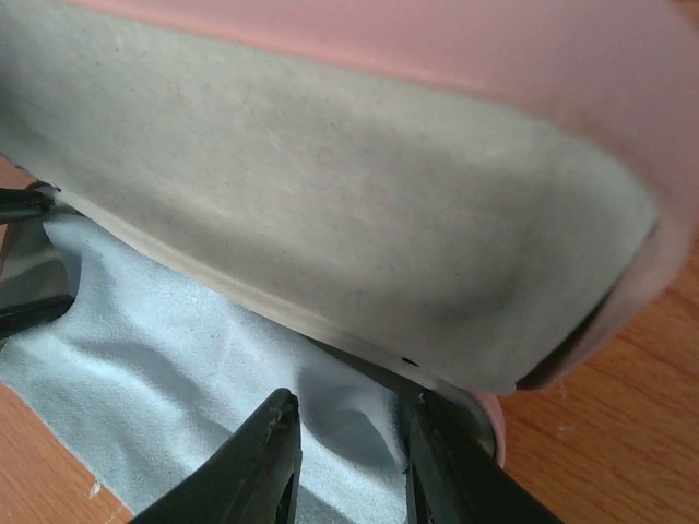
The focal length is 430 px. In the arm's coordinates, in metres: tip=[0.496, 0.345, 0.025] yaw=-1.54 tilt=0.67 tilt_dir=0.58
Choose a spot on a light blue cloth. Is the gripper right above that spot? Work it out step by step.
Light blue cloth: pixel (146, 376)
Going straight down, the gripper lands at: (369, 396)
Gap right in the picture ≈ -0.069 m
Gap up in the picture ≈ 0.000 m
Picture right, in the arm's axes = (cos(yaw), sin(yaw)) = (cos(-1.54), sin(-1.54)) = (0.031, -1.000)
Picture up, in the arm's axes = (-sin(yaw), cos(yaw)) = (1.000, 0.031)
Move = gap right × picture right + gap up × picture up = -0.069 × (0.031, -1.000) + 0.000 × (1.000, 0.031) = (-0.002, 0.069) m
New position = tip + move = (0.496, 0.345) + (-0.002, 0.069) = (0.494, 0.414) m
Length of the move = √((-0.002)² + 0.069²) = 0.069 m
Lined up (within 0.02 m)? 0.069 ≥ 0.02, so no
